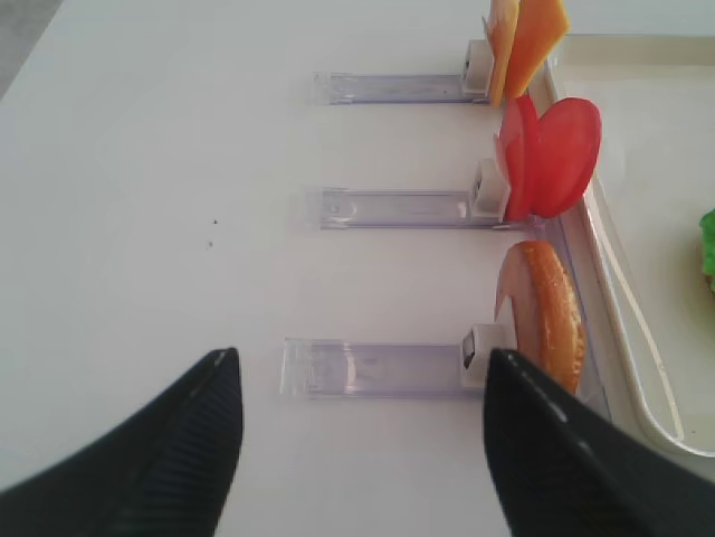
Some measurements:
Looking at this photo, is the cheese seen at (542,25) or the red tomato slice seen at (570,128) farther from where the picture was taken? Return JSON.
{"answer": "cheese"}

